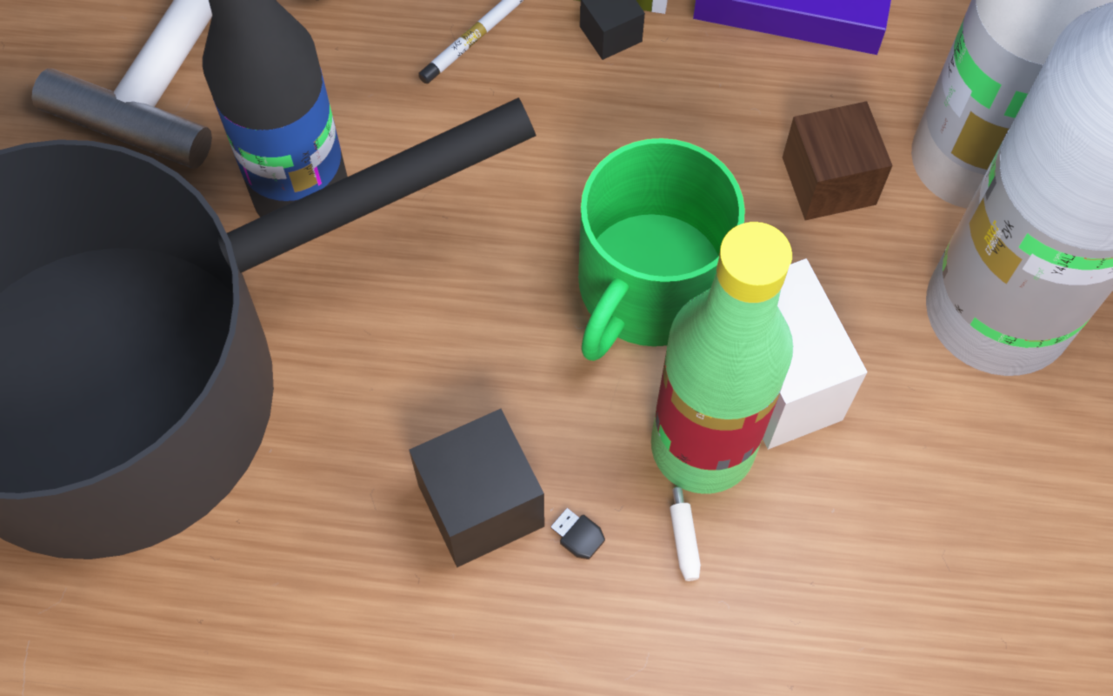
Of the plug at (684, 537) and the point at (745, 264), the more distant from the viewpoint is the plug at (684, 537).
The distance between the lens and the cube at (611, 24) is 0.901 metres.
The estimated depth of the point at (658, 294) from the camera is 0.781 metres.
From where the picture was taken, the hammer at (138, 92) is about 0.887 metres away.
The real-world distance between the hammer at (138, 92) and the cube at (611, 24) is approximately 0.295 metres.
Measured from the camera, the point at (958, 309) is 0.807 metres away.
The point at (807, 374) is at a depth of 0.761 metres.
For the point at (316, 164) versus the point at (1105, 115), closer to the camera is the point at (1105, 115).
